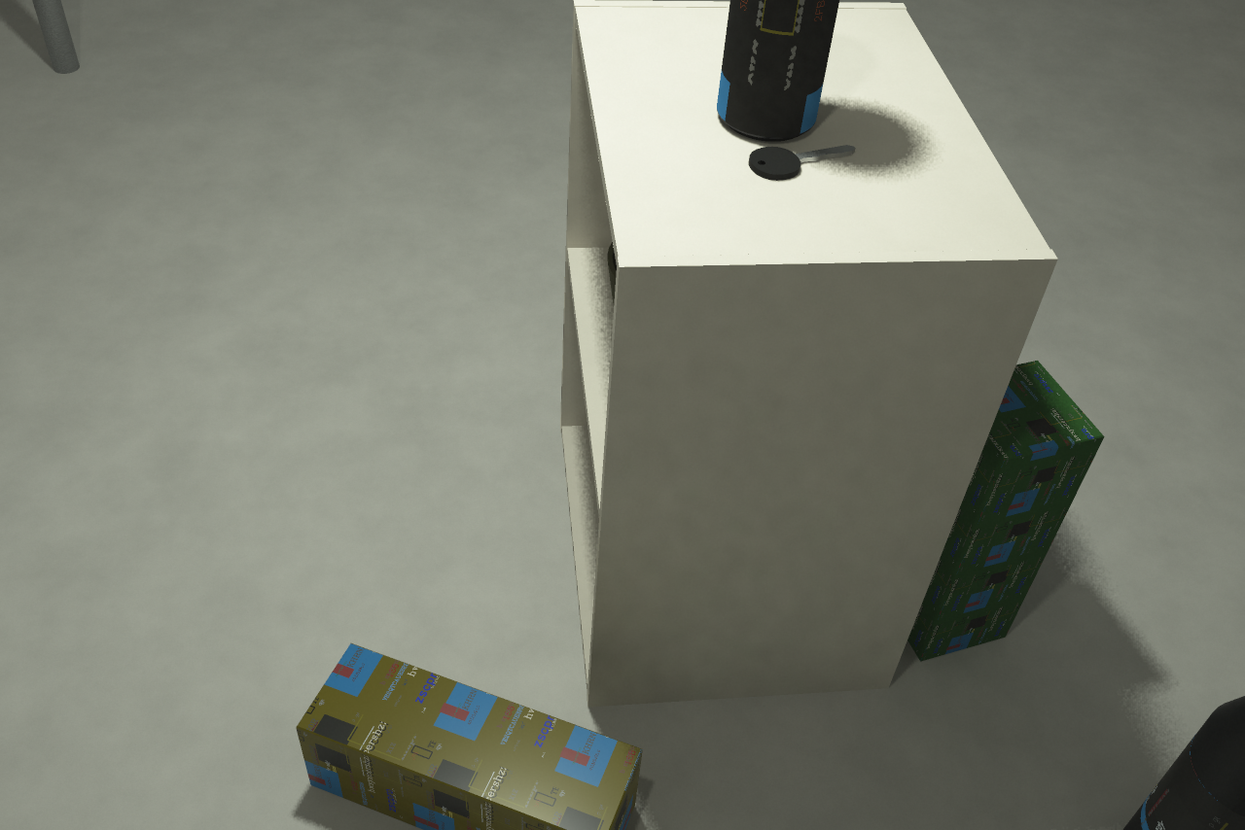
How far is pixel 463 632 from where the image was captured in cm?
82.1

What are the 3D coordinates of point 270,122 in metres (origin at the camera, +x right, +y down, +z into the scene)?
(-0.380, -0.316, 1.273)

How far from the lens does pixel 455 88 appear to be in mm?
1348

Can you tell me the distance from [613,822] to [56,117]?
3.308 ft

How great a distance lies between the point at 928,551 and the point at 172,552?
53.1 centimetres

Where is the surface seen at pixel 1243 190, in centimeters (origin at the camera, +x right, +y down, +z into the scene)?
(68.0, -24.6, 129.1)

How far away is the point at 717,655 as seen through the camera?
2.485ft

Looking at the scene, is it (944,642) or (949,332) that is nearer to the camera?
(949,332)

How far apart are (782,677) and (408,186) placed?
0.670 meters

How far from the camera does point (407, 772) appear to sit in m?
0.671

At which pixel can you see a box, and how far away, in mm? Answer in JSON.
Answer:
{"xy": [459, 753], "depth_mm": 678}

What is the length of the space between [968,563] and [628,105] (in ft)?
1.179

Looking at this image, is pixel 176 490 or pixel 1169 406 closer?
pixel 176 490

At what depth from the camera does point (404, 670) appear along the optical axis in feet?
2.348

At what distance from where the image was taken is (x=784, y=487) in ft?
2.123

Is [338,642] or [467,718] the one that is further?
[338,642]

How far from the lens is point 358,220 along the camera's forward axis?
1.157 metres

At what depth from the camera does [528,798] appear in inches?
26.03
